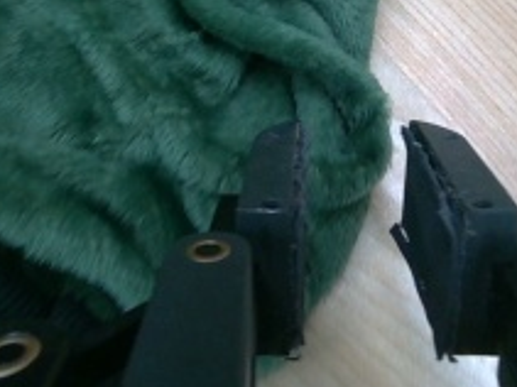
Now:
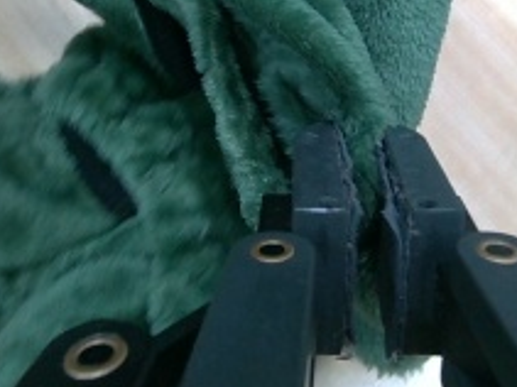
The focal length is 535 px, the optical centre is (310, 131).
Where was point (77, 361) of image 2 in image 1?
on the gripper
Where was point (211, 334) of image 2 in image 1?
on the gripper
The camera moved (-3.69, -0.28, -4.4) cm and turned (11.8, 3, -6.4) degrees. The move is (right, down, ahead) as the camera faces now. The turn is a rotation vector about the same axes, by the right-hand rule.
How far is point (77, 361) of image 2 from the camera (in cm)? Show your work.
In image 1: it moves with the camera, so can't triangulate
Depth ~ 5.6 cm
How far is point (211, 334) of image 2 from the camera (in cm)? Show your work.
In image 1: it moves with the camera, so can't triangulate
Depth ~ 5.6 cm
